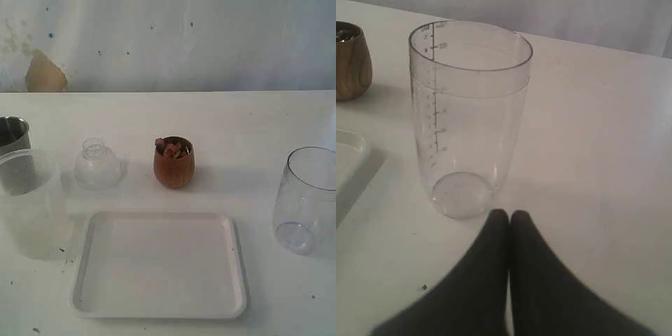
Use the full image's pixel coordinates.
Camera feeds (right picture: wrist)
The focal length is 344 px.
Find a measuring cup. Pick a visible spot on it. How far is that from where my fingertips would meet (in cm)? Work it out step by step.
Where the fingertips would meet: pixel (510, 250), depth ≈ 12.0 cm
Measuring cup: pixel (467, 115), depth ≈ 23.2 cm
Ahead = object depth - fingertip depth = 23.2 - 12.0 = 11.2 cm
Right of the fingertips ≈ -2.8 cm
Down from the fingertips ≈ -5.9 cm
Total distance = sqrt(ahead^2 + right^2 + down^2) = sqrt(11.2^2 + (-2.8)^2 + (-5.9)^2) = 13.0 cm
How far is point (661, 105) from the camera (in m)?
0.537
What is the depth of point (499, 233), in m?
0.098
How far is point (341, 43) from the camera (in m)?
0.383
